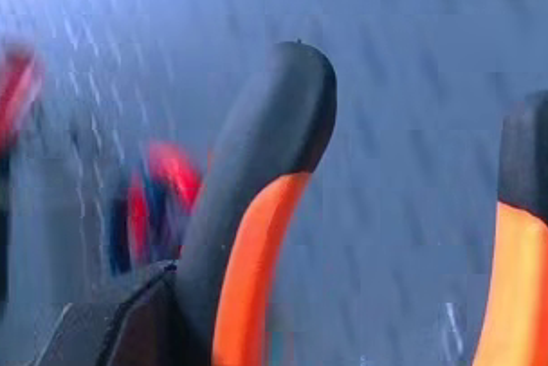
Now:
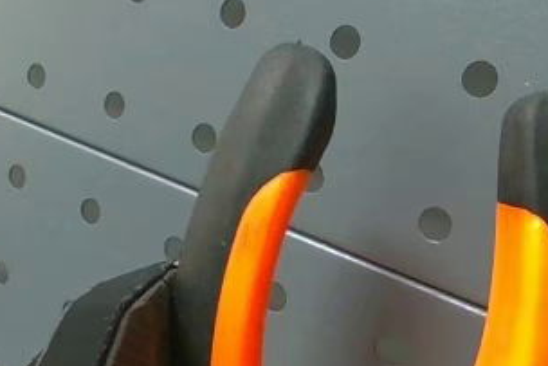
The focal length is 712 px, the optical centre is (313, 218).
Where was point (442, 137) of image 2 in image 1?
out of view
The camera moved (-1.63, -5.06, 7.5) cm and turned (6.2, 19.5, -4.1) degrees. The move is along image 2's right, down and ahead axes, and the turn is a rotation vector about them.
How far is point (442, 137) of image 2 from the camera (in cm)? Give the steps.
Match in image 1: out of view, so can't triangulate
Depth: about 11.4 cm
